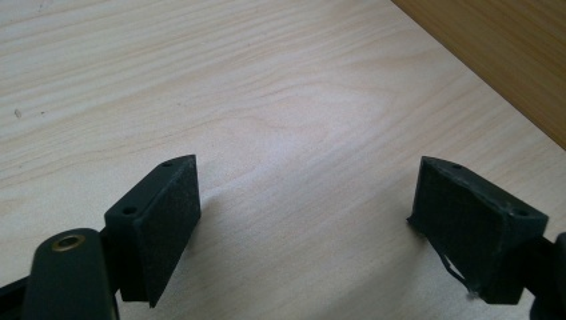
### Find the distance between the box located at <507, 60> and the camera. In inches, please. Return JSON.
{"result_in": 4.7}

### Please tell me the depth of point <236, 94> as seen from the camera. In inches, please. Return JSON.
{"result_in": 5.1}

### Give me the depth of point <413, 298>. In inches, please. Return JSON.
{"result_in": 3.5}

